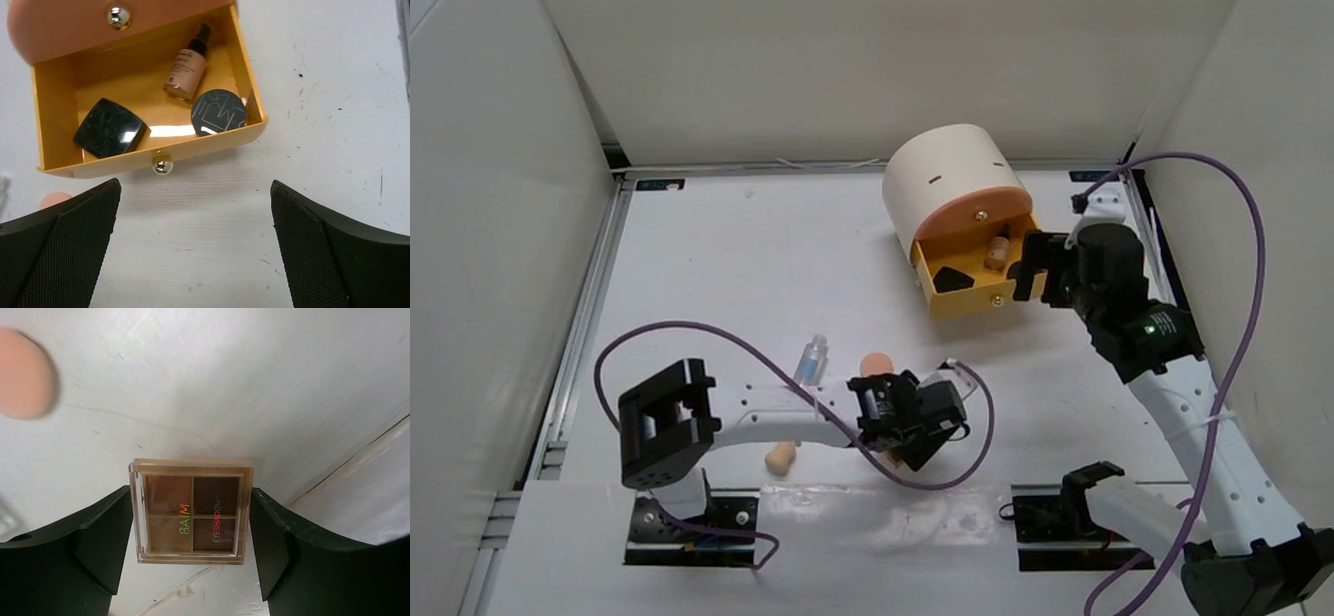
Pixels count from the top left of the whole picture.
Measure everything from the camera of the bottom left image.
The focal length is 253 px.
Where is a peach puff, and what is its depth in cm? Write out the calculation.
Pixel: (22, 372)
Endpoints: (29, 338), (29, 420)
Apparent size = 420 − 338 = 82 px
True size ≈ 5.6 cm
Distance from the camera = focal length × true size / apparent size = 253 × 5.6 / 82 = 17.3 cm
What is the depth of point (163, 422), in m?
0.179
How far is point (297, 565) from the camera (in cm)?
7.3
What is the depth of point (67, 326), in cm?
16.2
